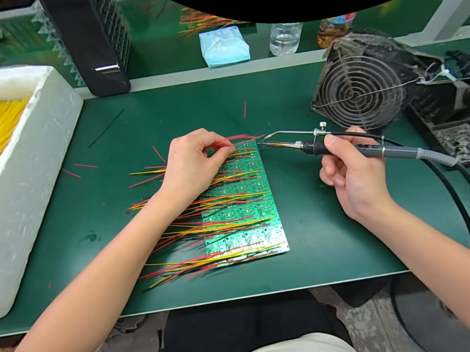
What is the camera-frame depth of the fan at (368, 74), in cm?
29.3
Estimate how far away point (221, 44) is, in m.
0.42
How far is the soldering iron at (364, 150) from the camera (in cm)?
25.3
